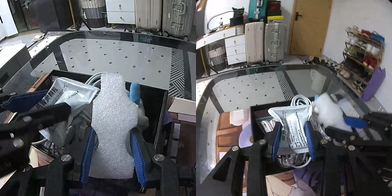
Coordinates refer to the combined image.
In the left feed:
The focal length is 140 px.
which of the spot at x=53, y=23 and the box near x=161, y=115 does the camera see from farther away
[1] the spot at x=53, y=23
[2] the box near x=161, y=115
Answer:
1
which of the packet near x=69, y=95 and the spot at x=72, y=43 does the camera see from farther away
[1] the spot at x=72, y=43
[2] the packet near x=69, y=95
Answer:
1
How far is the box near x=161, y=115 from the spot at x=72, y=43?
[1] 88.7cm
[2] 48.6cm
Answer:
2
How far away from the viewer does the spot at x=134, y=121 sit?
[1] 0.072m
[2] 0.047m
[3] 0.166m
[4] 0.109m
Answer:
4
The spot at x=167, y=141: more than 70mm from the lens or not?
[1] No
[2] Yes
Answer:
2
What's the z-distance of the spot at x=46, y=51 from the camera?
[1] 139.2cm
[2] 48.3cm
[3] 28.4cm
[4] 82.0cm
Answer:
2
